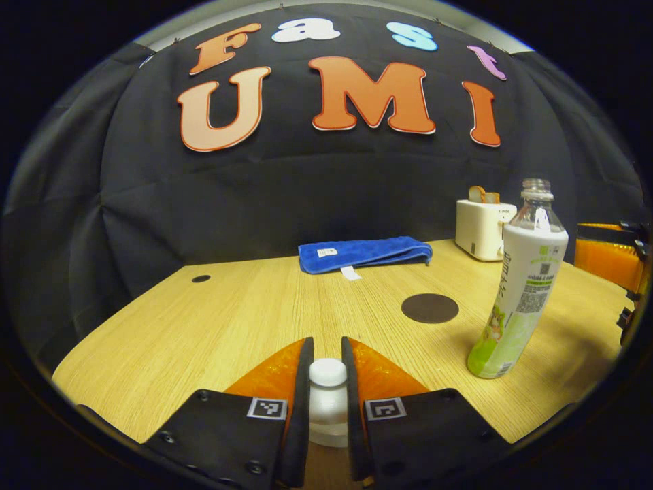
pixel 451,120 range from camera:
47.6 cm.
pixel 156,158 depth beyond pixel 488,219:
6.6 cm.
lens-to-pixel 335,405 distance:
7.9 cm.
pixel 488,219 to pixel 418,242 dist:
19.9 cm.
